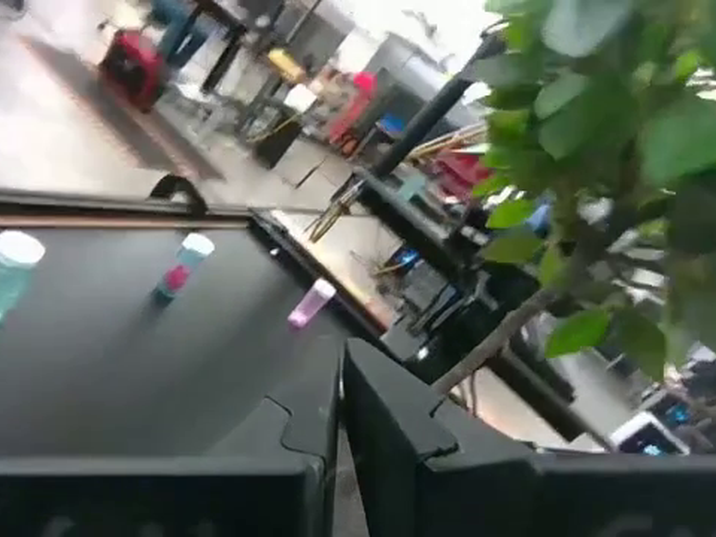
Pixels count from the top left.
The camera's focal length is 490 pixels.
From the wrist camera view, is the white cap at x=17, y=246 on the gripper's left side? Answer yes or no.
yes
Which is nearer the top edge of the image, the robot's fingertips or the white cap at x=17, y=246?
the white cap at x=17, y=246
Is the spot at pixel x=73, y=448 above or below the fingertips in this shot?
below
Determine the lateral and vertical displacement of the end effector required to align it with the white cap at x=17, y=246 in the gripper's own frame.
19.7 cm left; 3.7 cm down
